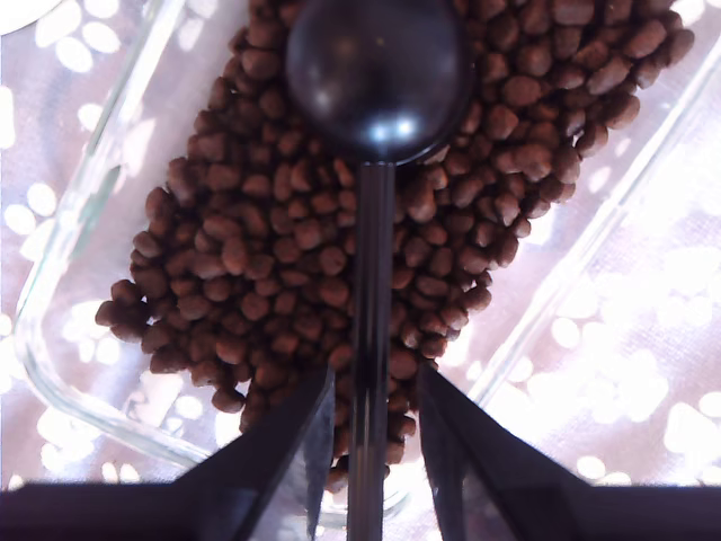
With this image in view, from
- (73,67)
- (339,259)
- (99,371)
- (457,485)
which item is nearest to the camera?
(457,485)

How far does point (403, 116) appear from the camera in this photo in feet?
0.362

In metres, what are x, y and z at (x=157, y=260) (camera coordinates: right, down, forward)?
(-0.065, -0.004, 0.157)

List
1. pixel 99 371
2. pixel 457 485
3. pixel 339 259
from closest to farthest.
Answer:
pixel 457 485
pixel 339 259
pixel 99 371

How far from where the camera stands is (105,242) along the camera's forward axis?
184 mm

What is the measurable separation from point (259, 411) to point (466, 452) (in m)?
0.082

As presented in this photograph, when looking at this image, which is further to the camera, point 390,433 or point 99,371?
point 99,371

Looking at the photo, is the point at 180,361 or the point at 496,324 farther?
the point at 496,324

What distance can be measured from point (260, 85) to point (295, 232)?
0.135 ft

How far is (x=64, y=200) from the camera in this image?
0.185 metres

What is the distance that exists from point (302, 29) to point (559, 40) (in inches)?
2.53

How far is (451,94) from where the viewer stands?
0.113 m

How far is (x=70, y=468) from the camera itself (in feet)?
0.689

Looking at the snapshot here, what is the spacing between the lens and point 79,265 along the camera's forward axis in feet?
0.613

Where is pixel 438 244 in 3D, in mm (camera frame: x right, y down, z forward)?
(21, -9, 149)

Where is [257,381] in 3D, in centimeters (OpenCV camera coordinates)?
(-3.3, 3.3, 15.4)

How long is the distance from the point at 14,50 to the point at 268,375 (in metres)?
0.140

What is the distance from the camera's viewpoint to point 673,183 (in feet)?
0.602

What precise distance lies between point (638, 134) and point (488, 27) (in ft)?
0.263

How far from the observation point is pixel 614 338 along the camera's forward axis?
0.655 ft

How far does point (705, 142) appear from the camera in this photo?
180 mm

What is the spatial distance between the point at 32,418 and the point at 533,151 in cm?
21.3
